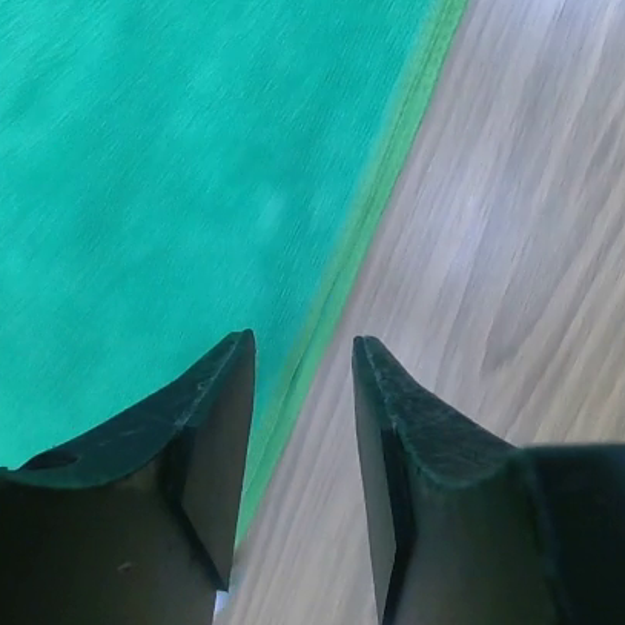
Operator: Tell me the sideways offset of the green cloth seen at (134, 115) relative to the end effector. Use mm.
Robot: left 49 millimetres
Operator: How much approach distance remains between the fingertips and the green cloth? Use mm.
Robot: 65 millimetres
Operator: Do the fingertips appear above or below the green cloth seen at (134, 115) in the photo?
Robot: below
